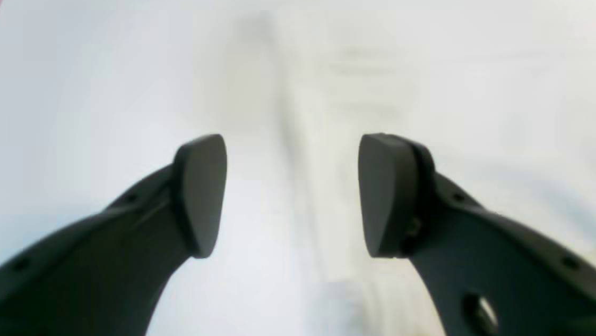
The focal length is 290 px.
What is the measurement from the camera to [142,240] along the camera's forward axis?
0.237ft

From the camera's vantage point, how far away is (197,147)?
9.3 centimetres

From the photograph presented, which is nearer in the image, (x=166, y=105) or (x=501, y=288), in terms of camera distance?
(x=501, y=288)

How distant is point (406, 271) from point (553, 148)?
13.9 centimetres

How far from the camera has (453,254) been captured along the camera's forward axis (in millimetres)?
73

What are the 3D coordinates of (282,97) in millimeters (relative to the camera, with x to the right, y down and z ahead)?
(-11, -50, 206)

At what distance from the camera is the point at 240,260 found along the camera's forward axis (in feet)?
0.577

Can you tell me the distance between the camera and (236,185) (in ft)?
0.619

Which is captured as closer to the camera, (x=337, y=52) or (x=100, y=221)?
(x=100, y=221)

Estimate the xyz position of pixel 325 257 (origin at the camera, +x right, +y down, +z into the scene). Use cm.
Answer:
(1.7, 5.4, 17.6)

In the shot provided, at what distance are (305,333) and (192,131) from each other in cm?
14.7

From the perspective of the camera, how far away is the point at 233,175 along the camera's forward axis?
191 mm

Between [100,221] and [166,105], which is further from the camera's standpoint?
[166,105]

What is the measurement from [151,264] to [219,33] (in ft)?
0.645

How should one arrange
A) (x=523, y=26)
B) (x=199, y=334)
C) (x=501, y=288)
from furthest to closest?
(x=523, y=26) > (x=199, y=334) > (x=501, y=288)

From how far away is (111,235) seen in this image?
0.064m

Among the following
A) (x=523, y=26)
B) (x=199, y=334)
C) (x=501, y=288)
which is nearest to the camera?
(x=501, y=288)

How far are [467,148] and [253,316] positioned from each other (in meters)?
0.177

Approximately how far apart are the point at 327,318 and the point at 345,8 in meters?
0.224

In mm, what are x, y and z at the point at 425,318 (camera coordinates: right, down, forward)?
(74, 87, 166)

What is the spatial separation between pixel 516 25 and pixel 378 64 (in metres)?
0.124

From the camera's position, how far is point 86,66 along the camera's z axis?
217 mm

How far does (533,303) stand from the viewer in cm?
5.2
